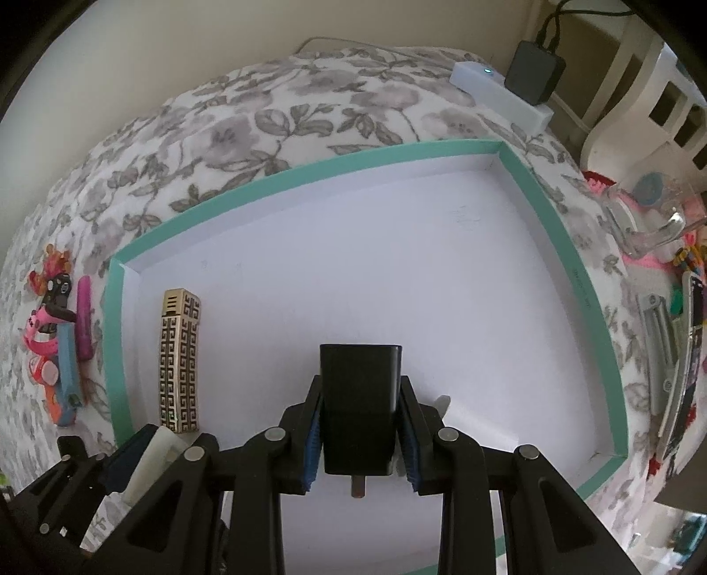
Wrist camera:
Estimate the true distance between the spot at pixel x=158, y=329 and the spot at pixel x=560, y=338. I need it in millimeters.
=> That's roughly 255 mm.
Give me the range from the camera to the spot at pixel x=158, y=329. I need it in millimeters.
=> Somewhere near 143 mm.
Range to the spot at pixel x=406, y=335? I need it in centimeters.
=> Its depth is about 14 cm.
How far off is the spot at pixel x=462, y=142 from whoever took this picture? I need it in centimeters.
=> Close to 14 cm.
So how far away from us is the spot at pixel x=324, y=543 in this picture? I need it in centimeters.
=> Roughly 11 cm.
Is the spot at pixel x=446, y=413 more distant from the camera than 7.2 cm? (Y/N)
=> Y
